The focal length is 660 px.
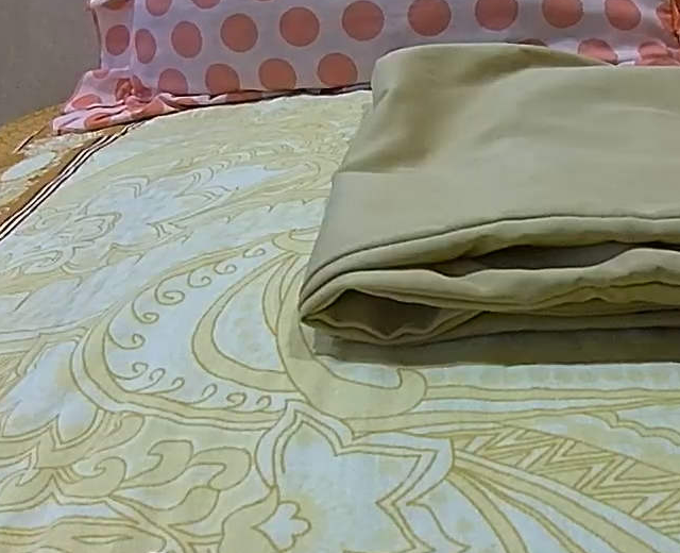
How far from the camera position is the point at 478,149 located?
260 mm

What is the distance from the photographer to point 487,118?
0.946ft

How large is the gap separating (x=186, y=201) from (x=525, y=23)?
25.7 cm

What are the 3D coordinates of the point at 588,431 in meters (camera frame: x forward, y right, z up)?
(0.138, 0.056, -0.035)

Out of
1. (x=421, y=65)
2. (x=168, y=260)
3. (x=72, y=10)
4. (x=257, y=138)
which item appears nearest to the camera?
(x=168, y=260)

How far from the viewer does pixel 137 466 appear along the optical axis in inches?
5.74

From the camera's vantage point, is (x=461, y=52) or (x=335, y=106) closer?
(x=461, y=52)

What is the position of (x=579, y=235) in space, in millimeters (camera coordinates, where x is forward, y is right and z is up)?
(164, 62, 12)

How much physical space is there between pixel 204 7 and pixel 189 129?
10.4cm

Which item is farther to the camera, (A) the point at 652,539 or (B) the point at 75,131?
(B) the point at 75,131

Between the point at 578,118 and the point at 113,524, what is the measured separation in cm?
24.8

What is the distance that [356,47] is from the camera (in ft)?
1.426

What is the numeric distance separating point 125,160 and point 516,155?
0.239 meters

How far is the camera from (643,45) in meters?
0.400

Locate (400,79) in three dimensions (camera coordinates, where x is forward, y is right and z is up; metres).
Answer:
(0.302, 0.026, 0.095)

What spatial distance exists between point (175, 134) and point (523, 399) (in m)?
0.319

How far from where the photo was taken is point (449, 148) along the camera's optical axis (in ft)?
0.888

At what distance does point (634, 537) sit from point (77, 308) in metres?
0.193

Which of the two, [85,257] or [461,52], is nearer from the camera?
[85,257]

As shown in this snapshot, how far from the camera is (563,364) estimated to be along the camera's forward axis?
0.525ft

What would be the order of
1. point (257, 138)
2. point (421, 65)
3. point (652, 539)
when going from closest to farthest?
point (652, 539)
point (421, 65)
point (257, 138)

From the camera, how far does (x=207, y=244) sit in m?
0.250

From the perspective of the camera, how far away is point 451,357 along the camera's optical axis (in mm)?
169
